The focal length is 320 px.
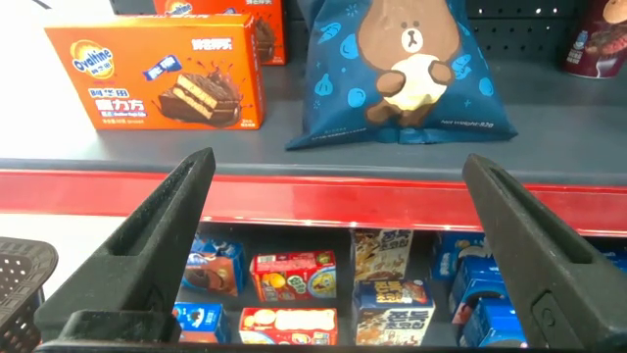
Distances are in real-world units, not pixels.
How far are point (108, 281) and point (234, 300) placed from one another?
61.1 cm

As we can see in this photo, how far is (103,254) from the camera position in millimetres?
75

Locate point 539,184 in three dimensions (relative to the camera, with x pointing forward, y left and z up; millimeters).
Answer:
(261, -184, -5)

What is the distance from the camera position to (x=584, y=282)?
7.1 cm

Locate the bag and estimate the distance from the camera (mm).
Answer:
(402,69), 252 mm

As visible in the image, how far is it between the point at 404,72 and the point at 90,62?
0.911 feet

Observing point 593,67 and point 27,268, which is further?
point 593,67

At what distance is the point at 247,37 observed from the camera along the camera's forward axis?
26.7 centimetres

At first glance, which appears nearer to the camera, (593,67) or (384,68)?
(384,68)

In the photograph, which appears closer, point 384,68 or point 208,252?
point 384,68

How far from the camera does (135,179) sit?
0.926 ft

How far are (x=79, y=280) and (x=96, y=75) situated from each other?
0.301 m

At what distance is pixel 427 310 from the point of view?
0.454 metres

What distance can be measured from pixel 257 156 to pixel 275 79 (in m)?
0.174

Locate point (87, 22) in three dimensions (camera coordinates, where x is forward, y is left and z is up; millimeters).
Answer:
(267, 191, 132)

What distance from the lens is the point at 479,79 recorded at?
0.264m

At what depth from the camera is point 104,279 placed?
0.227 ft

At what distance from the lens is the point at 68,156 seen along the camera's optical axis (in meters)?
0.295
